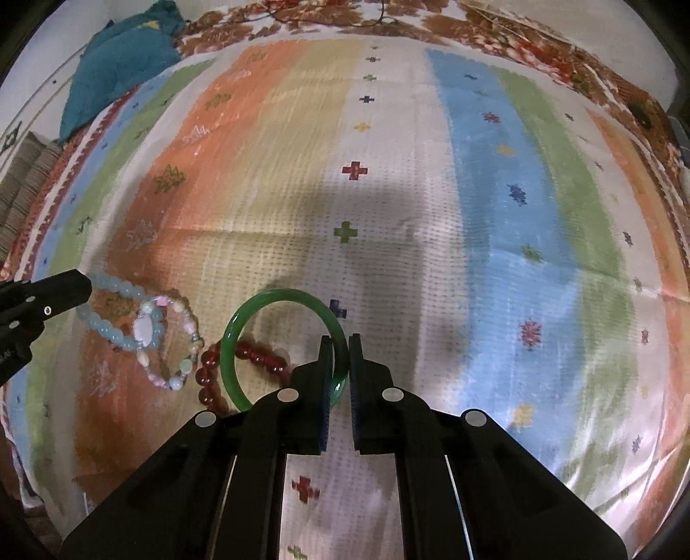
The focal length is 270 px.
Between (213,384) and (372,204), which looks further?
(372,204)

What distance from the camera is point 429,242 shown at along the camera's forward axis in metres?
0.171

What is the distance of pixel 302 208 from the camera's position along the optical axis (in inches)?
7.42

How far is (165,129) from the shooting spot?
247mm

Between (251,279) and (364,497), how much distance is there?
159 mm

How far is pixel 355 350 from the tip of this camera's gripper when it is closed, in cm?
2.6

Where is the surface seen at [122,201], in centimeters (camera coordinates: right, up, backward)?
(-24.8, 9.0, -20.9)

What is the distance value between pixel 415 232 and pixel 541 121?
284 millimetres

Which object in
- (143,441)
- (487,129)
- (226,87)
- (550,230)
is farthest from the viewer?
(226,87)

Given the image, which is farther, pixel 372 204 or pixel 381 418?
pixel 372 204

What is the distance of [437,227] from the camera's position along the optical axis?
17.5 centimetres

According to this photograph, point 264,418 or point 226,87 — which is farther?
point 226,87

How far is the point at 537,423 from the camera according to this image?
126 mm

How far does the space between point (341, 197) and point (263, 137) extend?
11.3 cm

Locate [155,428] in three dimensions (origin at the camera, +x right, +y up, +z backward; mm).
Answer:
(-138, -107, -134)

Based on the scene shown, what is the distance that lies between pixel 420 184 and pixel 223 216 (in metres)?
0.157

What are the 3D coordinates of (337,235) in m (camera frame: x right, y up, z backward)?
(-0.005, 0.031, -0.178)

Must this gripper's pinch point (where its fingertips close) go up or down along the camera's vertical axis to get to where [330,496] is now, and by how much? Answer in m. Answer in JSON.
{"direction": "down", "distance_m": 0.090}

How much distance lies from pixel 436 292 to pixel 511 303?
57 mm

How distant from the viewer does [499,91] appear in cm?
25.0

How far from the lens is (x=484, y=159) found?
198 millimetres

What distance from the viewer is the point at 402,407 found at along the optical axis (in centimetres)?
7.2

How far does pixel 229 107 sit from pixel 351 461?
36.4 cm

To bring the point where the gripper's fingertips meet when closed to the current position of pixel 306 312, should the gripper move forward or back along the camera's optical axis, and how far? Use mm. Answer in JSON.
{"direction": "forward", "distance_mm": 33}

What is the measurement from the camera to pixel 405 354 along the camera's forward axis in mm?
148

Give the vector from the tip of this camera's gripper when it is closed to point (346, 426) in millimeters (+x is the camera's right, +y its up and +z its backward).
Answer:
(0, -46, -6)

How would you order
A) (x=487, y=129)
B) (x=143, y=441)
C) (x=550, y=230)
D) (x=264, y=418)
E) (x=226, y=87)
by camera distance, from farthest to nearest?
1. (x=226, y=87)
2. (x=487, y=129)
3. (x=550, y=230)
4. (x=143, y=441)
5. (x=264, y=418)
